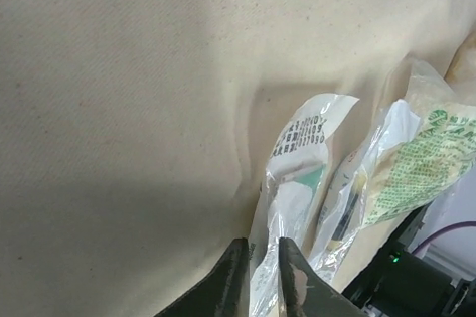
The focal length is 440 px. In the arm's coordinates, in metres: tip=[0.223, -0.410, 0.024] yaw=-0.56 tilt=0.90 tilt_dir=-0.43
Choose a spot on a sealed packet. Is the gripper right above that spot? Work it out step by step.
Sealed packet: pixel (291, 166)
Going straight down, the gripper lands at: (243, 236)
Offset right in the picture ≈ 0.018 m
Offset up in the picture ≈ 0.023 m
Picture right, in the arm's axes = (cos(yaw), sin(yaw)) = (cos(-0.56), sin(-0.56)) = (0.847, -0.531)
Picture up, in the arm's axes = (-sin(yaw), cos(yaw)) = (0.531, 0.847)
Move = offset right × picture right + offset up × picture up = 0.018 × (0.847, -0.531) + 0.023 × (0.531, 0.847) = (0.027, 0.010) m
New position = tip + move = (0.223, -0.410) + (0.027, 0.010) = (0.250, -0.400) m
Length of the move = √(0.027² + 0.010²) = 0.029 m
Lined up (within 0.02 m)? 0.029 ≥ 0.02, so no
